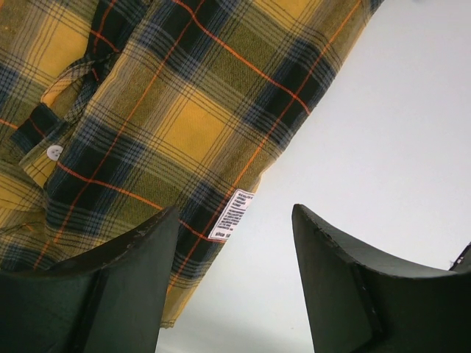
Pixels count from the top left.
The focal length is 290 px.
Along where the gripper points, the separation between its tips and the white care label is 0.051 m.
